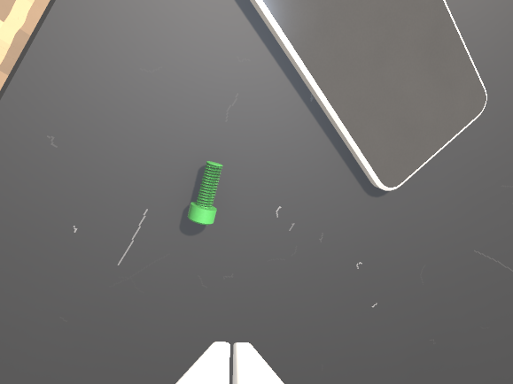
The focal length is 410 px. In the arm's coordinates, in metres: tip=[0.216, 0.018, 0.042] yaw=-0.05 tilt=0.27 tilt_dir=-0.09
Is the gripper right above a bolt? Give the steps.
Bolt: at (205, 195)
Spot straight below the gripper: (170, 209)
Gap right in the image: about 0.015 m
Gap up in the image: about 0.009 m
Image right, in the arm's axes = (cos(yaw), sin(yaw)) = (cos(-0.05), sin(-0.05)) = (0.999, -0.050)
Image up, in the arm's axes = (-sin(yaw), cos(yaw)) = (0.050, 0.999)
Move = gap right * image right + gap up * image up = 0.015 * (0.999, -0.050) + 0.009 * (0.050, 0.999) = (0.015, 0.008) m
Goal = tip + move = (0.216, 0.018) + (0.015, 0.008) = (0.231, 0.026) m
Length of the move = sqrt(0.015^2 + 0.008^2) = 0.017 m
Lined up (within 0.02 m)? 0.017 < 0.02, so yes
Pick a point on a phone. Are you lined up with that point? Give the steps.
Phone: at (382, 76)
Spot straight below the gripper: (170, 209)
Gap right in the image: about 0.099 m
Gap up in the image: about 0.062 m
Image right, in the arm's axes = (cos(yaw), sin(yaw)) = (cos(-0.05), sin(-0.05)) = (0.999, -0.050)
Image up, in the arm's axes = (-sin(yaw), cos(yaw)) = (0.050, 0.999)
Move = gap right * image right + gap up * image up = 0.099 * (0.999, -0.050) + 0.062 * (0.050, 0.999) = (0.102, 0.057) m
Goal = tip + move = (0.216, 0.018) + (0.102, 0.057) = (0.318, 0.075) m
Length of the move = sqrt(0.102^2 + 0.057^2) = 0.117 m
Lined up (within 0.02 m)? 0.117 >= 0.02, so no
